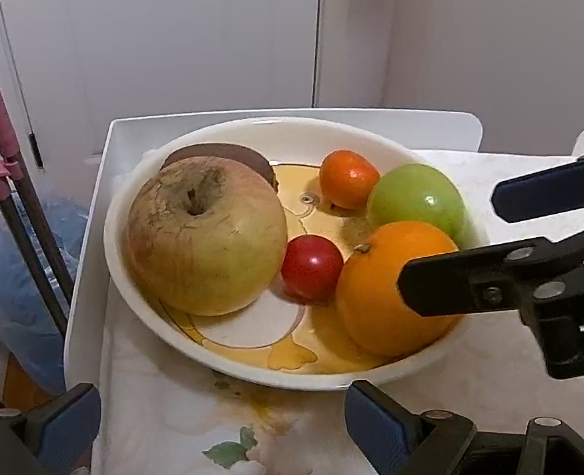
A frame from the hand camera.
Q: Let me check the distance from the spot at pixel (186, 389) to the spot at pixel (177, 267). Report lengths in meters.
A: Just about 0.056 m.
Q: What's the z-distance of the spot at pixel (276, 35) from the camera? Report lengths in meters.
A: Roughly 1.162 m from the viewpoint.
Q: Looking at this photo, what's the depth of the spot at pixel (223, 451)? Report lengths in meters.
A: About 0.192 m.
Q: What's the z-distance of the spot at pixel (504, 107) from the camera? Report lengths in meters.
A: It's about 0.779 m away.
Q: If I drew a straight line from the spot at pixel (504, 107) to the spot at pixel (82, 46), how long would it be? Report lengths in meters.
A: Approximately 0.942 m.
